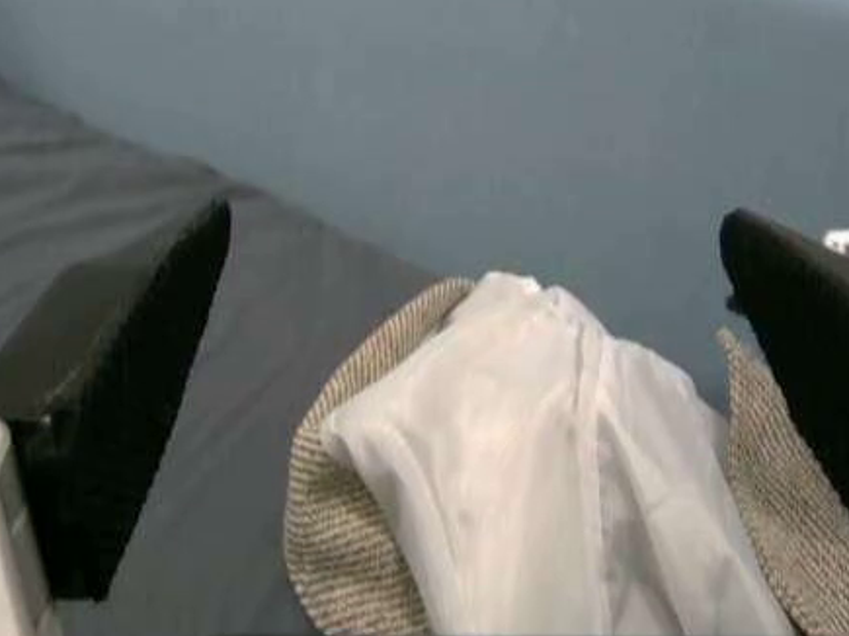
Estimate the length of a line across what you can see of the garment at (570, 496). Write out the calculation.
Physical size ~ 20.6 cm
Edge pixels: (419, 588), (710, 413)
Size in pixels = sqrt((710 - 419)**2 + (588 - 413)**2) = 340 px
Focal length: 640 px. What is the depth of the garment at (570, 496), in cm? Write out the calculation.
Distance = focal length * physical size / size in pixels = 640 * 20.6 / 340 = 38.8 cm
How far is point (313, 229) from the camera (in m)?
0.785
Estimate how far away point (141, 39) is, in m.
0.893
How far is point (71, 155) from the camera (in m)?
0.748
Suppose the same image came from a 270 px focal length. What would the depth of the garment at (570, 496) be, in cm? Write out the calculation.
Distance = focal length * physical size / size in pixels = 270 * 20.6 / 340 = 16.4 cm
